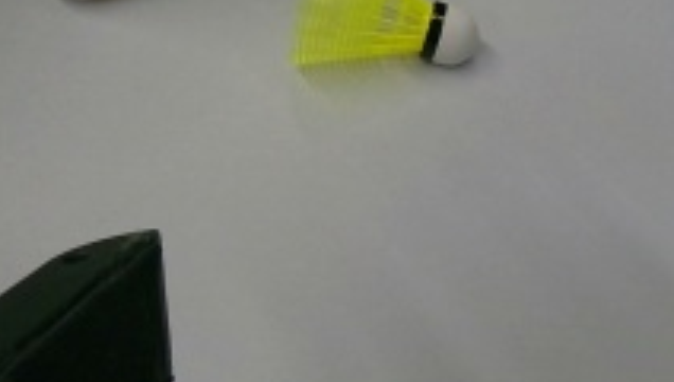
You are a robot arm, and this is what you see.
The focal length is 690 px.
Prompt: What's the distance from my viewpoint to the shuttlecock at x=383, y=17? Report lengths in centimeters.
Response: 30.7 cm

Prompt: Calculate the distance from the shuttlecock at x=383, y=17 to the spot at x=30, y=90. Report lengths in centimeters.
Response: 16.9 cm

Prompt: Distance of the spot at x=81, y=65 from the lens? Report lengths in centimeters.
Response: 35.0 cm

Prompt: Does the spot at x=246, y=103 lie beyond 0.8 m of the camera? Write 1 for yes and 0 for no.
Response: 0

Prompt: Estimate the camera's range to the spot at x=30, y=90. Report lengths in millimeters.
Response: 344 mm

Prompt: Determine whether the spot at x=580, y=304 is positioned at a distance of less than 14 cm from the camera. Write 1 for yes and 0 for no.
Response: 0

